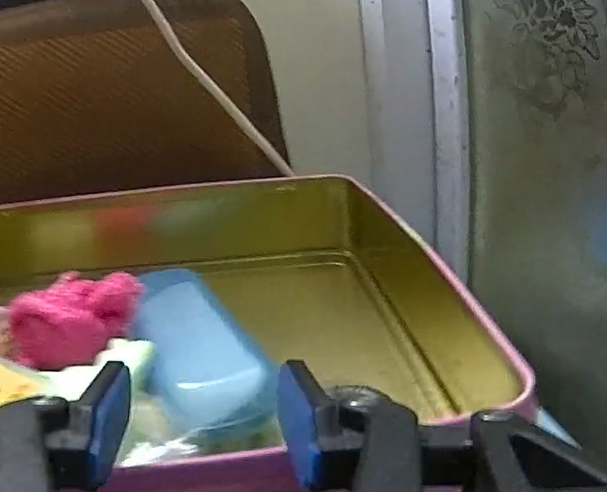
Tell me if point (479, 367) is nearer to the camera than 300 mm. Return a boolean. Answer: True
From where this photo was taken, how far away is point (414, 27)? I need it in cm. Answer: The camera is separated from point (414, 27) by 50.7 cm.
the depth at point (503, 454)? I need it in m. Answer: The range from the camera to point (503, 454) is 0.080 m.
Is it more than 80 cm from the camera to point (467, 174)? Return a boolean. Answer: False
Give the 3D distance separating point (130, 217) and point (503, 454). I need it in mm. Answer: The distance of point (130, 217) from point (503, 454) is about 390 mm.
